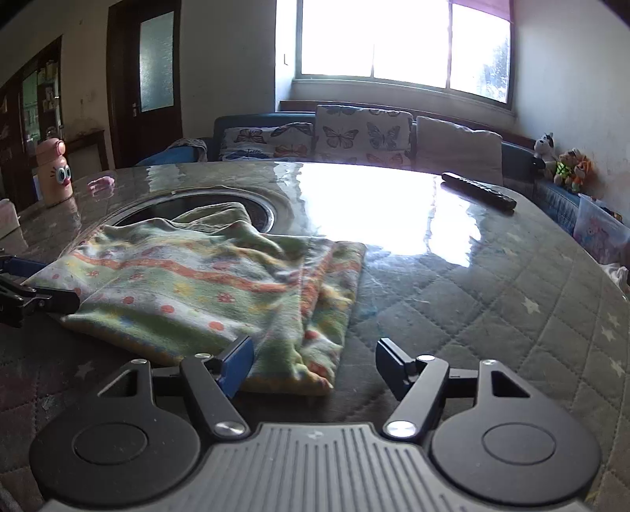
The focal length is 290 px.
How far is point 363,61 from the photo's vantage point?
2156mm

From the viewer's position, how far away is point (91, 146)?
6.700 ft

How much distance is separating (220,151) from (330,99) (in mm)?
1167

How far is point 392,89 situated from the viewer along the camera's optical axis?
7.047 ft

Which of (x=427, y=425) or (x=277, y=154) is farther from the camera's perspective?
(x=277, y=154)

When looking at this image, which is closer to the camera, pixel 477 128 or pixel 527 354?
pixel 527 354

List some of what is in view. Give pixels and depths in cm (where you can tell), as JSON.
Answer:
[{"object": "bottle", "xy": [53, 173]}, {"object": "remote", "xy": [478, 191], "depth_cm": 46.6}]

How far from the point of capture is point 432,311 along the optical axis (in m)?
0.206

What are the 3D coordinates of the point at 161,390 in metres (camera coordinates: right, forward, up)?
(-0.051, 0.082, -0.039)

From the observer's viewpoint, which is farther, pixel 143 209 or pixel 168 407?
pixel 143 209

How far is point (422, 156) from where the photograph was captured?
1638 mm

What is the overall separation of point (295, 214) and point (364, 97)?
7.942ft

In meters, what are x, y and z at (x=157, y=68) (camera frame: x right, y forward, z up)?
(-1.493, 1.950, 1.941)

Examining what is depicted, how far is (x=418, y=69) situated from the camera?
210.7cm

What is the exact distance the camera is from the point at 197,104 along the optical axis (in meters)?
1.851

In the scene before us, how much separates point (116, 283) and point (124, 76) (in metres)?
3.077

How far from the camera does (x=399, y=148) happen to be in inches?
64.06

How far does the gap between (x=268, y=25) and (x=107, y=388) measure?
2292 millimetres
